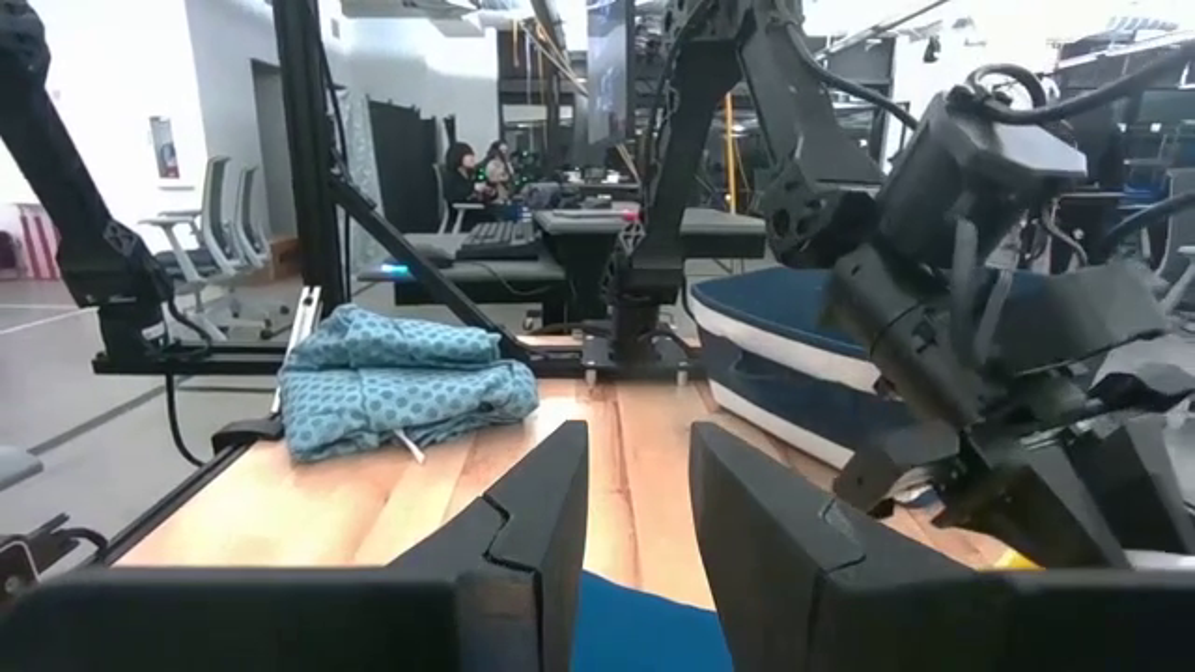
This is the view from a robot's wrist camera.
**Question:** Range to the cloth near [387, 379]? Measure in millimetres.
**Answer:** 562

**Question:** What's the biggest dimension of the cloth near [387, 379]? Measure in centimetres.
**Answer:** 21.8

